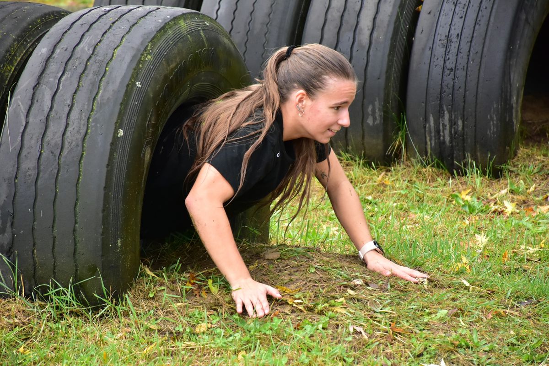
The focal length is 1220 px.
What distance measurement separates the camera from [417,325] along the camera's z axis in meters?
5.46

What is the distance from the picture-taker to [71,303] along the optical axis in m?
5.42

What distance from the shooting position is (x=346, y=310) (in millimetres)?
5488

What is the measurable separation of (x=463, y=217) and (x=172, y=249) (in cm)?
315

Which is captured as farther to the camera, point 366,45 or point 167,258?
point 366,45

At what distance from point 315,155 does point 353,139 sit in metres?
4.49

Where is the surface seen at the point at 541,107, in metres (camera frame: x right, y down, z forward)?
(2.72, -0.77, 12.42)

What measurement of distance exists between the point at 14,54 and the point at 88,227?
1.87 metres

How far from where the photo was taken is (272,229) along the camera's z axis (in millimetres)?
8641

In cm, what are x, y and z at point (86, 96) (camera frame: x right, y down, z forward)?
(-82, -37, 530)

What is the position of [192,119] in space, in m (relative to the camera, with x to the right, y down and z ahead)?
(-0.42, -0.33, 6.28)

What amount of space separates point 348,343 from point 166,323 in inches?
33.2

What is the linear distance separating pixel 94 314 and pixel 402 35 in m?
5.55

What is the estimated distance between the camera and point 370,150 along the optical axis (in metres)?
10.8

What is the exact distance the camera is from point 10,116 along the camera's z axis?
539 centimetres

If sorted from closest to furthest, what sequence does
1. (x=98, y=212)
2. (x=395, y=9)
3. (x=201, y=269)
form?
(x=98, y=212), (x=201, y=269), (x=395, y=9)

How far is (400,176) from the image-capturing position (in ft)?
34.6

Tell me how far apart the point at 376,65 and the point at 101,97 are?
5.22 m

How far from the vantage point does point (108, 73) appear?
5414 mm

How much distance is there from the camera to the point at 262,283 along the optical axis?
225 inches

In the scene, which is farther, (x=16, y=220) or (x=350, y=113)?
(x=350, y=113)

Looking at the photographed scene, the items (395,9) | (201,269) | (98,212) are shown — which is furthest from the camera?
(395,9)

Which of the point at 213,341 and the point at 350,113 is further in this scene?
the point at 350,113
